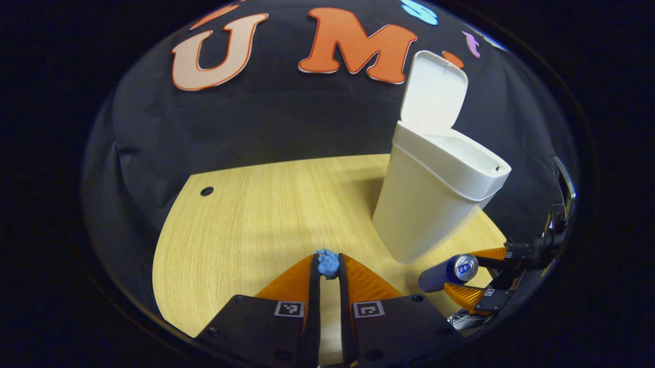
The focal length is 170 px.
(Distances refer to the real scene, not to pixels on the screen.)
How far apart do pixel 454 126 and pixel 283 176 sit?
58.8 cm

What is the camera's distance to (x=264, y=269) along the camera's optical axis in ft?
0.62

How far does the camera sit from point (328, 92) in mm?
296

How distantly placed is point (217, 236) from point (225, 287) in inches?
3.97

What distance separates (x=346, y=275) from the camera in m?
0.09

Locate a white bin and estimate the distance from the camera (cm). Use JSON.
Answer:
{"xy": [433, 199], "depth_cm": 13.6}

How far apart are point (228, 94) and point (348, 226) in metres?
0.37

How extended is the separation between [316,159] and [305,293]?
1.226 ft

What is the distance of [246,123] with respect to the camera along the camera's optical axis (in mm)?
301

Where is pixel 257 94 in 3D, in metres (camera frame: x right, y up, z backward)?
(-0.138, 0.203, -0.262)

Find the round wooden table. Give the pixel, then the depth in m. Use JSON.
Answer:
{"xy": [265, 204], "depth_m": 0.284}

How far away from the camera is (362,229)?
255 millimetres

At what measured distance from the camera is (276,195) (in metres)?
0.30

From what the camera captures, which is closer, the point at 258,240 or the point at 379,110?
the point at 258,240

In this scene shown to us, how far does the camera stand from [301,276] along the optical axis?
3.51 inches

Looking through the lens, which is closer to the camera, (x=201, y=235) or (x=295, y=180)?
(x=201, y=235)

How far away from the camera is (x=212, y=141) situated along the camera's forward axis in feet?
1.00

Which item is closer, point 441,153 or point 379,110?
point 441,153

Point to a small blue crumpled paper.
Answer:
(328, 262)

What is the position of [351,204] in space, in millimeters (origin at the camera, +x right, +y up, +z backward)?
(45, -42, -302)
